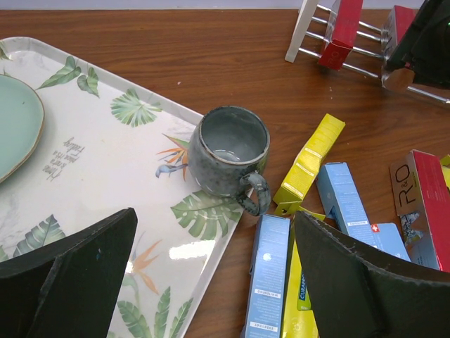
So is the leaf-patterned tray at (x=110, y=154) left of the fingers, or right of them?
left
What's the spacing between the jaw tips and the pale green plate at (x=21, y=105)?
0.360 m
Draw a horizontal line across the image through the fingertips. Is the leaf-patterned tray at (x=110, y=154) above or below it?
above
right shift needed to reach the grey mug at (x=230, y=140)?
yes
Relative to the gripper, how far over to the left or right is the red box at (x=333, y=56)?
right by 0.186 m
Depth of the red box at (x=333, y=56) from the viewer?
0.458 m
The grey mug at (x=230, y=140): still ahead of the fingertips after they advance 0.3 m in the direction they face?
no
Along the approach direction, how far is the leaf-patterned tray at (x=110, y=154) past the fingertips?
0.176 m
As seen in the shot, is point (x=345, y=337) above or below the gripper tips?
below
